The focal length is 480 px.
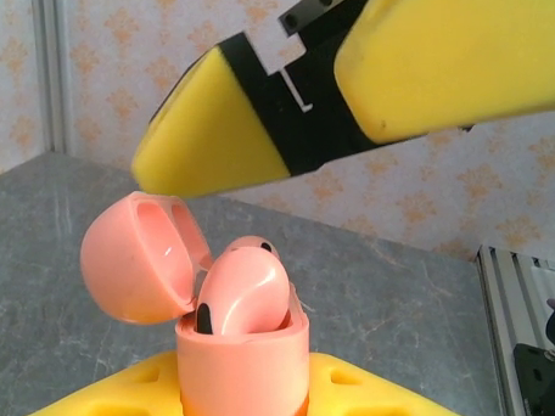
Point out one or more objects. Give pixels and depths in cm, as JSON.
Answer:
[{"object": "pink case", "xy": [244, 398], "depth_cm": 6.6}]

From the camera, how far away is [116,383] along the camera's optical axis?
0.073m

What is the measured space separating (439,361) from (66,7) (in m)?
0.728

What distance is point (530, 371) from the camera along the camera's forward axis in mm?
499

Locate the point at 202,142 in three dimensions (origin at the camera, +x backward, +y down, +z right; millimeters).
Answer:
(-167, -23, -27)

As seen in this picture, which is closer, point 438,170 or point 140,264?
point 140,264

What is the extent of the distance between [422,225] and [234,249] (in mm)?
696

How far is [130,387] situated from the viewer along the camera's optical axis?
7.2 centimetres

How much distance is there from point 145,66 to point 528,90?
0.744 metres

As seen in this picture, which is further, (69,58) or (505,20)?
(69,58)

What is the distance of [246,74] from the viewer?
18.1 cm

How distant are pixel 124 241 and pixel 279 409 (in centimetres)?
3.2

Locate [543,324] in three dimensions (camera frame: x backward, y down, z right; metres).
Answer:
(-0.583, 0.136, 0.310)

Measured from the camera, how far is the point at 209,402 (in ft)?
0.219

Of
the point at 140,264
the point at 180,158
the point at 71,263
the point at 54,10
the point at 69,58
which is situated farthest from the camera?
the point at 69,58

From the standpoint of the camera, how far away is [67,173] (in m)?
0.733

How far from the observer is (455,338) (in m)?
0.536

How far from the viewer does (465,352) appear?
1.709ft
